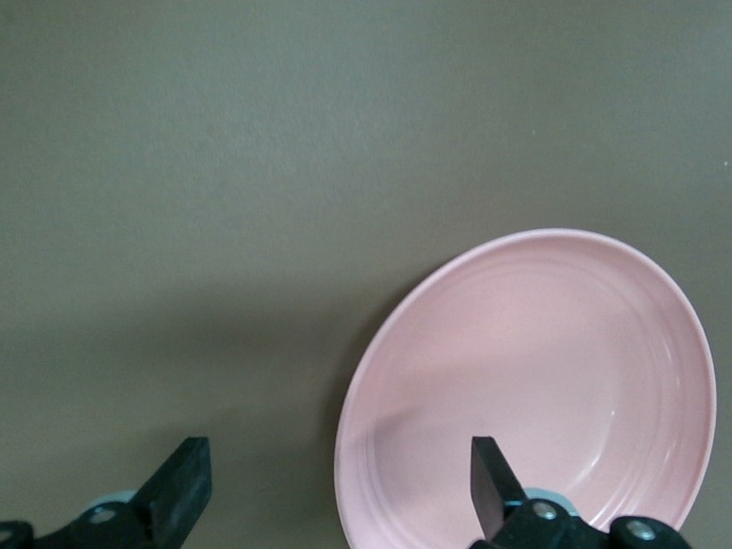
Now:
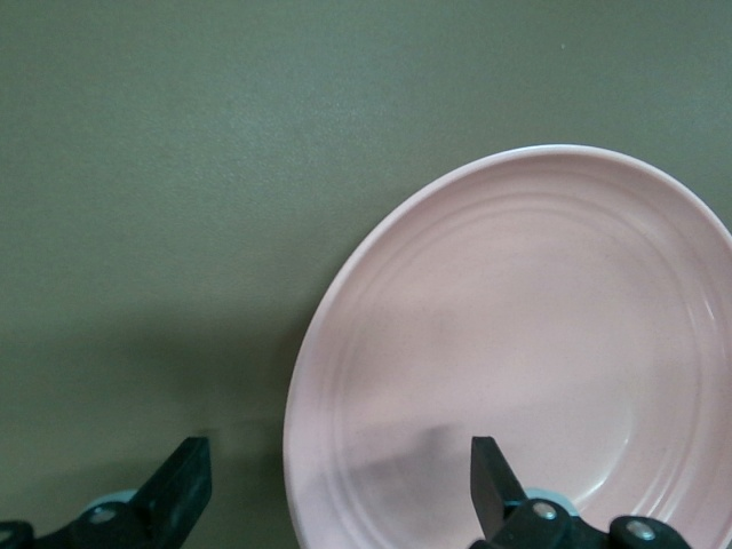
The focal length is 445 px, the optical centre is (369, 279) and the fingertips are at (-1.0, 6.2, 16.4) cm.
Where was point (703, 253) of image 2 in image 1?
[667, 311]
